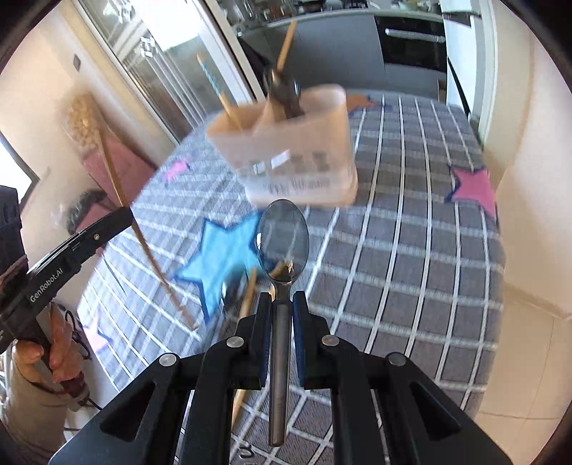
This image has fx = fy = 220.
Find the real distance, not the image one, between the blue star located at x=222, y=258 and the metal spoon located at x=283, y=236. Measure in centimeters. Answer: 18.1 cm
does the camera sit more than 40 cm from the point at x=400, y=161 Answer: no
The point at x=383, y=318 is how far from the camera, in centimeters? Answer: 18.6 cm
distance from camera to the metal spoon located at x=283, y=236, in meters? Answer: 0.129 m
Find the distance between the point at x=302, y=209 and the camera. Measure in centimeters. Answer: 28.4 cm
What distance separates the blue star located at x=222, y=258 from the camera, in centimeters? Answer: 29.0 cm
